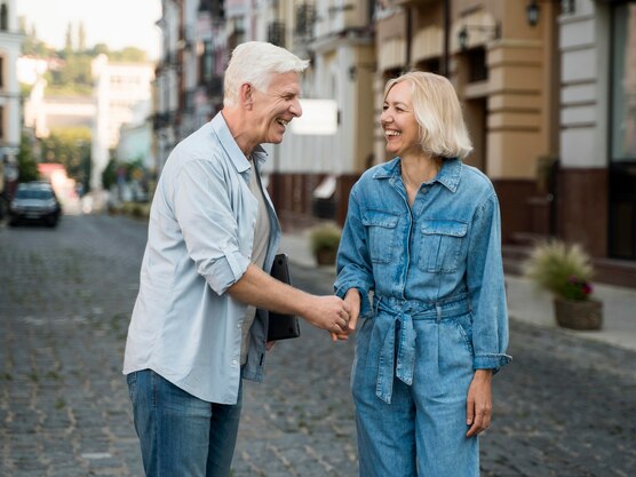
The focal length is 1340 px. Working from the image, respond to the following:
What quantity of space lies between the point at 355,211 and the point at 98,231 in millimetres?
41482

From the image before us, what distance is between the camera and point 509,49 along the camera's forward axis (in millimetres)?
24304

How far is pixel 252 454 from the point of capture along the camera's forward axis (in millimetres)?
7618

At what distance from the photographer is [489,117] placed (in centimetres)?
2560

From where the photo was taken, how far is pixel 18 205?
158ft

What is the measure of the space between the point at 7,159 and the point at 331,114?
1455 inches

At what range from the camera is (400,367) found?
4.20 meters

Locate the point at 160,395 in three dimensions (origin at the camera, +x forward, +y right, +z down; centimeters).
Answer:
(403, -47, 47)

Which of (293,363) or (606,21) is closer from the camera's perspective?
(293,363)

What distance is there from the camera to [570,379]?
432 inches

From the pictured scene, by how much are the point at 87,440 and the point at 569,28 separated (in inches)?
620

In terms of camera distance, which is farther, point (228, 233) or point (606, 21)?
point (606, 21)

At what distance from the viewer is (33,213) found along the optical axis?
159 feet

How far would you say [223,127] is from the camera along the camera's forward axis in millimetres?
4098

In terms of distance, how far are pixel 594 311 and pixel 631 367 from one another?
2632mm

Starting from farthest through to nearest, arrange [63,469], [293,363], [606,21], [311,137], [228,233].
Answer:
[311,137], [606,21], [293,363], [63,469], [228,233]

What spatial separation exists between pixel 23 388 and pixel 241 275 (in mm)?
6483

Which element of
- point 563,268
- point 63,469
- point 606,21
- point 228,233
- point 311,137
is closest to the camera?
point 228,233

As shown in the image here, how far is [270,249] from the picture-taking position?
4293 millimetres

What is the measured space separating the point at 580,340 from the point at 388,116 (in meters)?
9.67

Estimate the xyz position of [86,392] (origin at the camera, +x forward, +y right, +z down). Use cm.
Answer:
(978, -169, 113)

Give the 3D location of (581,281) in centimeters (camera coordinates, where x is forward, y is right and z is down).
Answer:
(1465, 289, 48)
